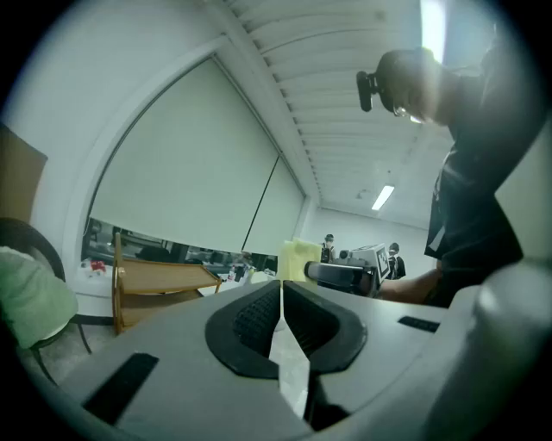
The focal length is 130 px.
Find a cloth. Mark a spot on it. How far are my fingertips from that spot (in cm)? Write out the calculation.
Where the fingertips would meet: pixel (287, 278), depth ≈ 11.0 cm
Cloth: pixel (297, 258), depth ≈ 18.4 cm
Ahead = object depth − fingertip depth = 18.4 − 11.0 = 7.4 cm
Right of the fingertips ≈ 1.9 cm
Down from the fingertips ≈ 0.5 cm
Total distance = √(ahead² + right² + down²) = √(7.4² + 1.9² + 0.5²) = 7.7 cm
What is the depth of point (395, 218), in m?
3.400
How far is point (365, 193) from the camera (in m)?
2.965
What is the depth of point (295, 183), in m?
2.945
